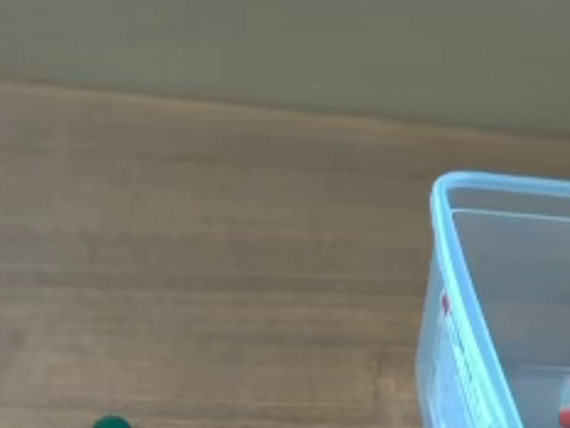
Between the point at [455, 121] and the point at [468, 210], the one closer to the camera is the point at [468, 210].
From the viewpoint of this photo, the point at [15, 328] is 37.0 centimeters away.
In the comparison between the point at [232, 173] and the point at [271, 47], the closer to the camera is the point at [232, 173].
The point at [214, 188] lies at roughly 49.8 centimeters from the camera.
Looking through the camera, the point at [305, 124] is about 59.2 centimeters away.
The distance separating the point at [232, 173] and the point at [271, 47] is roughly 12.7 centimeters.
